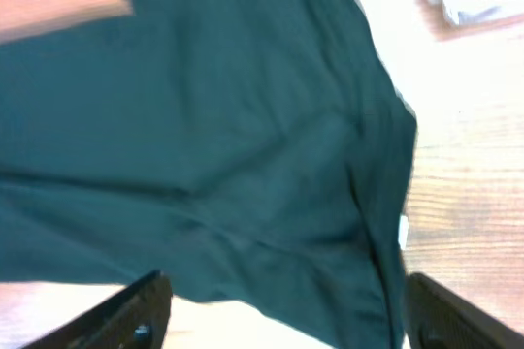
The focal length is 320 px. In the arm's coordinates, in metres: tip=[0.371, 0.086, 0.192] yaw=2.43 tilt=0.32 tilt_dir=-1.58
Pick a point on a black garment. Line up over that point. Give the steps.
Black garment: pixel (196, 125)
Spot straight below the gripper: (332, 171)
Gap right in the picture ≈ -0.137 m
Gap up in the picture ≈ 0.041 m
Picture right, in the arm's axes = (cos(yaw), sin(yaw)) = (cos(2.43), sin(2.43)) = (-0.757, 0.653)
Picture up, in the arm's axes = (-sin(yaw), cos(yaw)) = (-0.653, -0.757)
Move = gap right × picture right + gap up × picture up = -0.137 × (-0.757, 0.653) + 0.041 × (-0.653, -0.757) = (0.077, -0.120) m
New position = tip + move = (0.371, 0.086) + (0.077, -0.120) = (0.448, -0.034) m
Distance to move = √(0.077² + (-0.120)²) = 0.143 m
Lined up before moving (within 0.02 m)? 0.143 ≥ 0.02, so no
